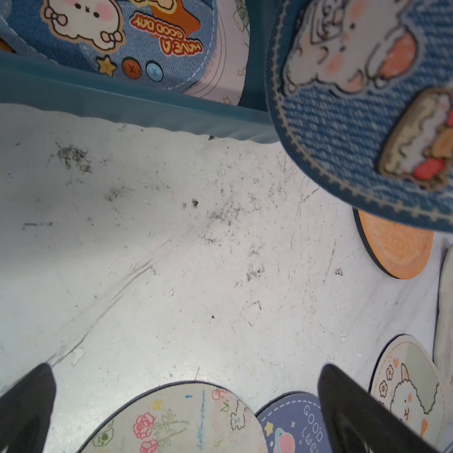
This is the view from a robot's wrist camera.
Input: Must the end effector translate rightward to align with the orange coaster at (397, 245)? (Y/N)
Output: Y
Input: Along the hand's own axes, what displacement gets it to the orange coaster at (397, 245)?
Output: 0.283 m right, 0.092 m down, 0.249 m forward
